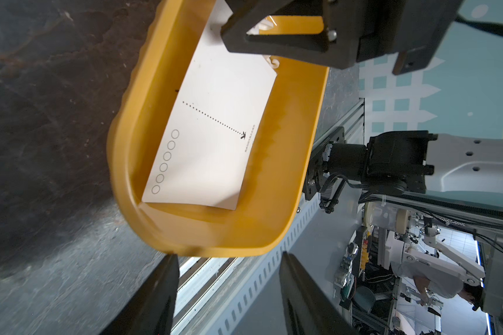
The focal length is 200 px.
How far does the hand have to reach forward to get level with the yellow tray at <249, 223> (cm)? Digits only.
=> 6.6
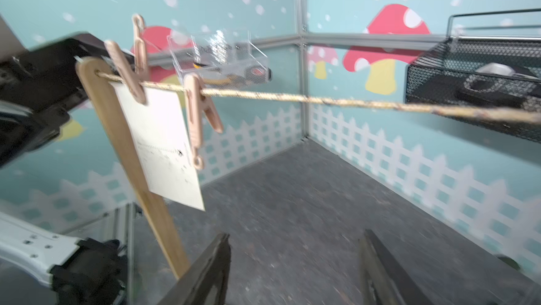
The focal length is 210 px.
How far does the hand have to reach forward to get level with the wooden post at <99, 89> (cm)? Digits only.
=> 16.7
